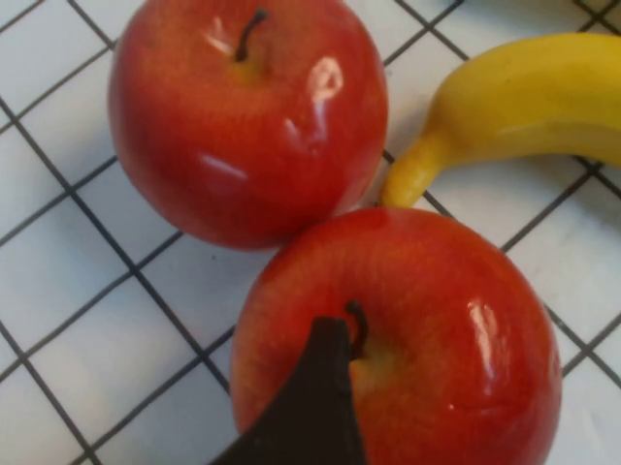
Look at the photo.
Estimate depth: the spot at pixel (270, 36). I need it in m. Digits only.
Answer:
0.146
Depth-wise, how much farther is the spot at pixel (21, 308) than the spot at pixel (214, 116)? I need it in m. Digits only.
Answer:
0.068
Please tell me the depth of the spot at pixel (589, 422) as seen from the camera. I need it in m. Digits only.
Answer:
0.175
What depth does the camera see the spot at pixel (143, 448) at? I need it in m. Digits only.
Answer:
0.188
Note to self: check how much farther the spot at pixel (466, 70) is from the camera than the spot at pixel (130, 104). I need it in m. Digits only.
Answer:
0.034
